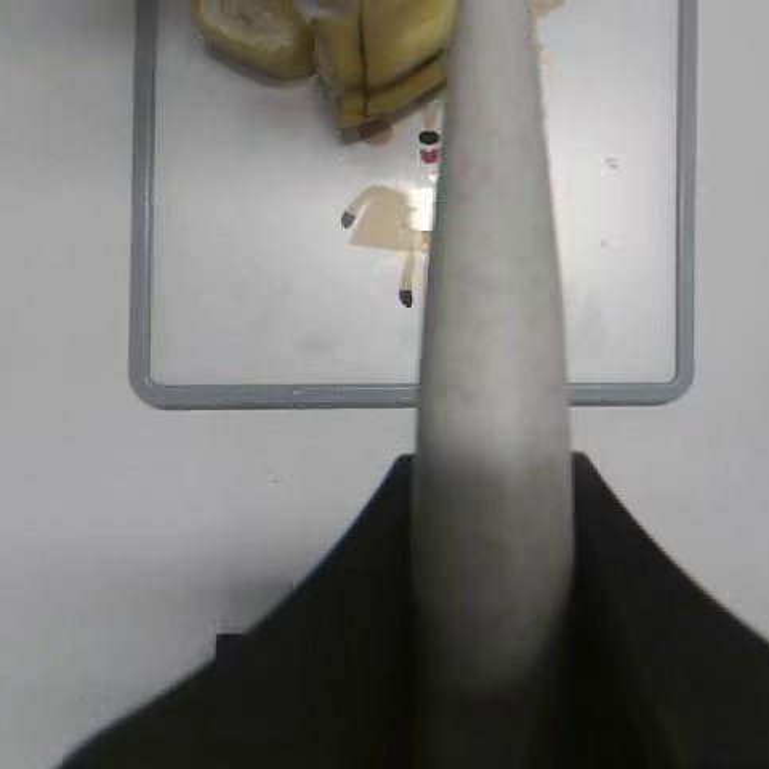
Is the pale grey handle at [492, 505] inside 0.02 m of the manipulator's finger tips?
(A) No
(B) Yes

A

